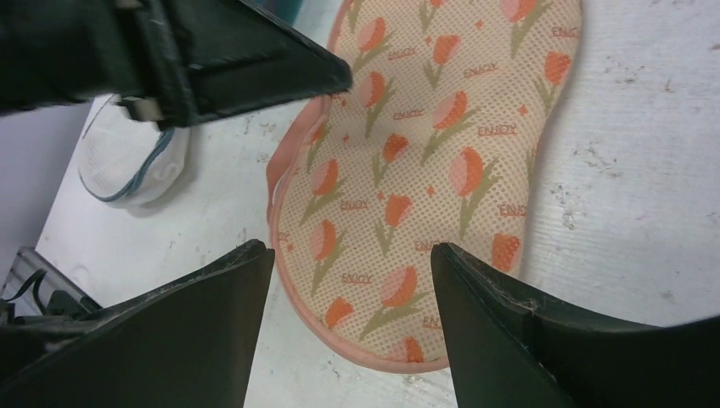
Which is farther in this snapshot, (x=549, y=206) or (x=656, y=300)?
(x=549, y=206)

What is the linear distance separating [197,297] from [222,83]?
0.120m

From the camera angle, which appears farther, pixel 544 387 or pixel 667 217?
pixel 667 217

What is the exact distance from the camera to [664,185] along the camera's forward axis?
0.651ft

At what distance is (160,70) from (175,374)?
0.132 metres

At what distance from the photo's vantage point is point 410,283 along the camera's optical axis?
23.0cm

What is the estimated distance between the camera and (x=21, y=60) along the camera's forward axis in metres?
0.151

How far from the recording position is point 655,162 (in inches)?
8.00

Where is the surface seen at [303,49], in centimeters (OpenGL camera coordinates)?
(-2.6, 7.5, -18.0)

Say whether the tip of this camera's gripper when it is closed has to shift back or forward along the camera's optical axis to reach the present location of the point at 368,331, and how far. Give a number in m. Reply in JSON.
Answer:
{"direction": "forward", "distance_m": 0.081}

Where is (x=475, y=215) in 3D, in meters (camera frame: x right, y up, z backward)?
(0.071, -0.007, -0.219)

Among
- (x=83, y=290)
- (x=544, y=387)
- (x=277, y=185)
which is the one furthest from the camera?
(x=83, y=290)

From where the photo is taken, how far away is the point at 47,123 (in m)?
0.617

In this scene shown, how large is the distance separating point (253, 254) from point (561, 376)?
0.321ft

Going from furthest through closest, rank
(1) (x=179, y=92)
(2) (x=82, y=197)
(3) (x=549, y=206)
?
(2) (x=82, y=197) > (3) (x=549, y=206) > (1) (x=179, y=92)

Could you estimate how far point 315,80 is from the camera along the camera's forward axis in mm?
185

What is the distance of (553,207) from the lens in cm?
22.4

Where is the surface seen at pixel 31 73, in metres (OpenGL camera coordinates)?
(-0.138, 0.055, -0.155)

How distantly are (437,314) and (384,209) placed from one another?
76mm

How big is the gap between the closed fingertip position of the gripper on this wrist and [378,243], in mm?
101

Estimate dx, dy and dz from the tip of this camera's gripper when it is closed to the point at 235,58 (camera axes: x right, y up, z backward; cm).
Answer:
(-5.4, 8.6, -2.2)

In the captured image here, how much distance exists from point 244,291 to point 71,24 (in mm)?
133

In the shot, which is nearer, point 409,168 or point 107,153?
point 409,168

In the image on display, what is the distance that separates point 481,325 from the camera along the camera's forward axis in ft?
0.304

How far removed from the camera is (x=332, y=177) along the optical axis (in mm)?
276

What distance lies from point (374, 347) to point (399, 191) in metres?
0.100

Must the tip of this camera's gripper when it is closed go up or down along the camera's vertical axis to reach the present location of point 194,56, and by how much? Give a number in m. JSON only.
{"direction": "up", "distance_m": 0.085}
